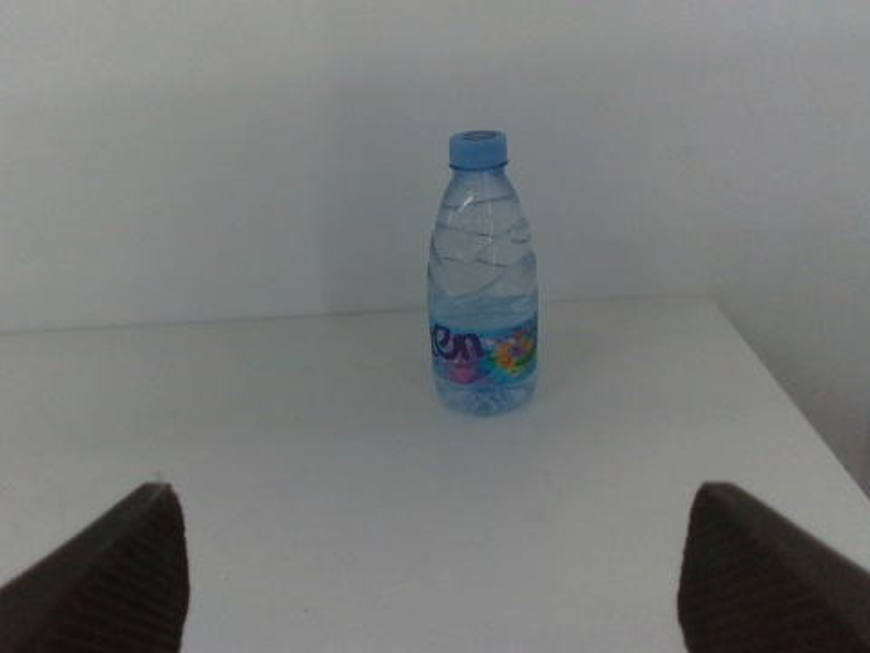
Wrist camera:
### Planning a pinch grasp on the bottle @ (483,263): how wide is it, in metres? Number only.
0.062

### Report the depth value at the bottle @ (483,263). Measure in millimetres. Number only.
461

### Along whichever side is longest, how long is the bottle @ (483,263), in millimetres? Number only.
166

